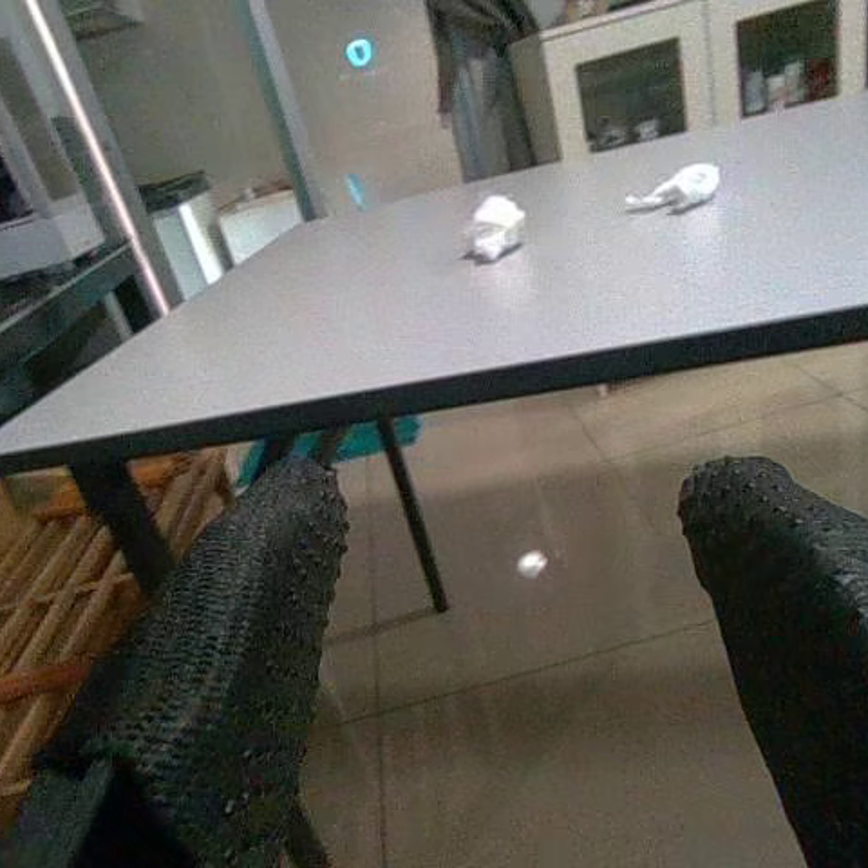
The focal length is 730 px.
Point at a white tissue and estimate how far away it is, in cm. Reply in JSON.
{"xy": [691, 188], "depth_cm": 57.7}
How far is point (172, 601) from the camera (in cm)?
6.6
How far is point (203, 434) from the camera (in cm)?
42.2
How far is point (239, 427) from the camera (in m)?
0.416
